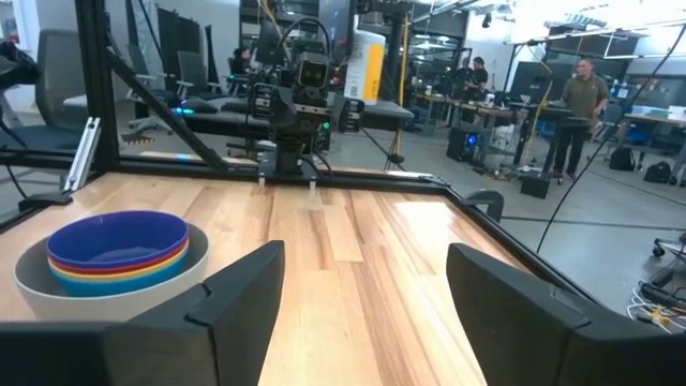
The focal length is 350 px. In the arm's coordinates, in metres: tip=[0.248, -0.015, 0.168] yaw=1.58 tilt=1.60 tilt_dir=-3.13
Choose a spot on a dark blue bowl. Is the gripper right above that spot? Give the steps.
Dark blue bowl: pixel (116, 238)
Spot straight below the gripper: below the picture
Offset right in the picture ~ -0.236 m
Offset up in the picture ~ 0.238 m
Picture right, in the arm's axes = (cos(yaw), sin(yaw)) = (cos(1.58), sin(1.58)) = (-0.009, 1.000)
Picture up, in the arm's axes = (-sin(yaw), cos(yaw)) = (-1.000, -0.009)
Move = offset right * picture right + offset up * picture up = -0.236 * (-0.009, 1.000) + 0.238 * (-1.000, -0.009) = (-0.236, -0.238) m
Goal = tip + move = (0.248, -0.015) + (-0.236, -0.238) = (0.012, -0.253) m
Length of the move = sqrt((-0.236)**2 + (-0.238)**2) = 0.335 m
Lined up (within 0.02 m)? 0.335 >= 0.02, so no
